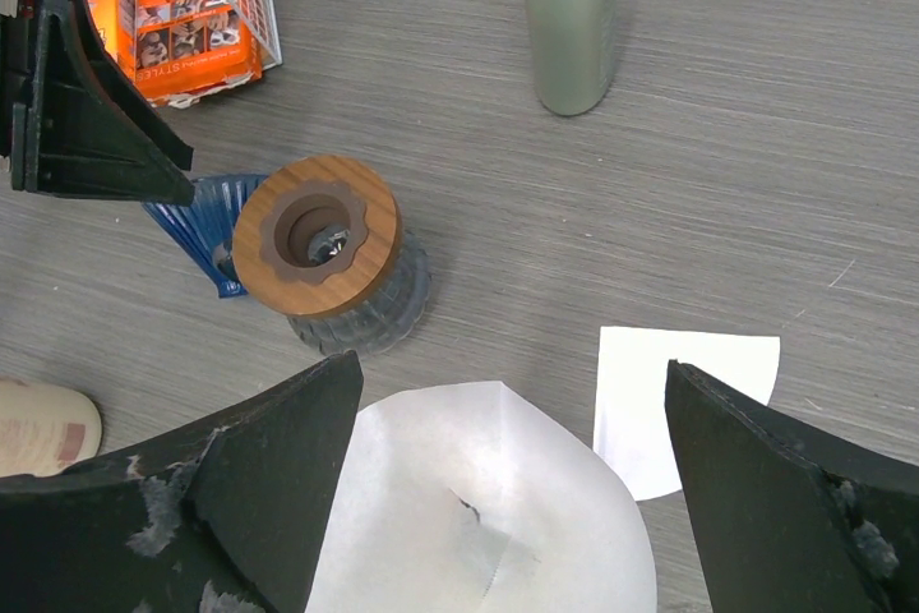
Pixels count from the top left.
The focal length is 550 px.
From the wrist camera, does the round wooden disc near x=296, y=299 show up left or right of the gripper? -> left
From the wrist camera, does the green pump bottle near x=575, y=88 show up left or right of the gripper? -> right
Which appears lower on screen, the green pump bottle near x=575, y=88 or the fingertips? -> the fingertips
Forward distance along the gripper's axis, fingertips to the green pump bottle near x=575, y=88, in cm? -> 30.4
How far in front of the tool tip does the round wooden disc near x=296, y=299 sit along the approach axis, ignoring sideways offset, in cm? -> 11.6
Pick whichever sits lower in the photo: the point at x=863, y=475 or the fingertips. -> the point at x=863, y=475
